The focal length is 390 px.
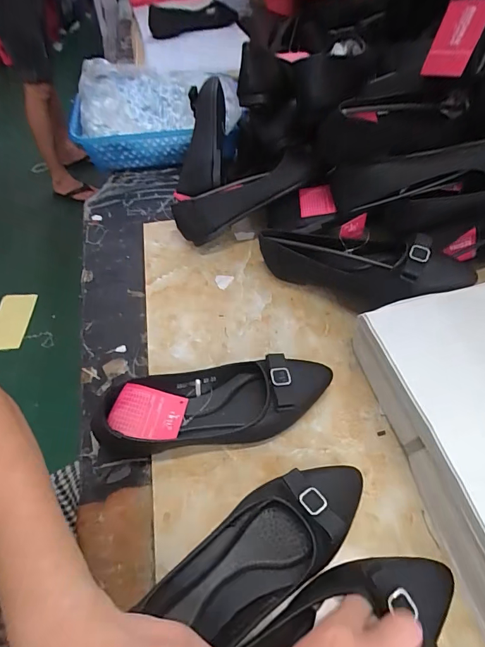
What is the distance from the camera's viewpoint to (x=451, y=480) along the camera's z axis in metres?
0.34

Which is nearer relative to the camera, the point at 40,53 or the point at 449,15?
the point at 449,15

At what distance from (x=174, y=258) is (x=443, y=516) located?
0.46 m

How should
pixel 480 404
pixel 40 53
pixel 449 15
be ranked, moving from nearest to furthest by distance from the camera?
pixel 480 404 → pixel 449 15 → pixel 40 53

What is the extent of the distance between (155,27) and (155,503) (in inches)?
43.09

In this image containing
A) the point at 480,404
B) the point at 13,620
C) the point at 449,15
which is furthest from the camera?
the point at 449,15

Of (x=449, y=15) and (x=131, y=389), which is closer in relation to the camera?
(x=131, y=389)

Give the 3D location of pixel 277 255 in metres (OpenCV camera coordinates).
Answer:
(0.048, -0.093, 0.536)

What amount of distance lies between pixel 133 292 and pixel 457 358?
0.42 meters

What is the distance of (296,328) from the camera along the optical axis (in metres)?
0.51

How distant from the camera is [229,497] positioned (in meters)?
0.38

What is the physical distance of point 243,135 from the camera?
2.270ft

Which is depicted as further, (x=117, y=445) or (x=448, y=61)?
(x=448, y=61)

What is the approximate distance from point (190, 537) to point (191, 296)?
0.981 feet

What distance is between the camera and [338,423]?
1.401ft

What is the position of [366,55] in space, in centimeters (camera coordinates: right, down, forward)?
(17.1, -36.9, 53.8)

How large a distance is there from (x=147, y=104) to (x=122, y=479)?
27.01 inches

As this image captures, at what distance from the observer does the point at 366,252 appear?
1.659ft

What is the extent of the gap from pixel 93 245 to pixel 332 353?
41.1 centimetres

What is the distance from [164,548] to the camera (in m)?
0.36

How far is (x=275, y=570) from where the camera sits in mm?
337

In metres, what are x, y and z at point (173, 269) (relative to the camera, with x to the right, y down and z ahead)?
(-0.102, -0.080, 0.577)

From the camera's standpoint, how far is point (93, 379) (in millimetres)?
483
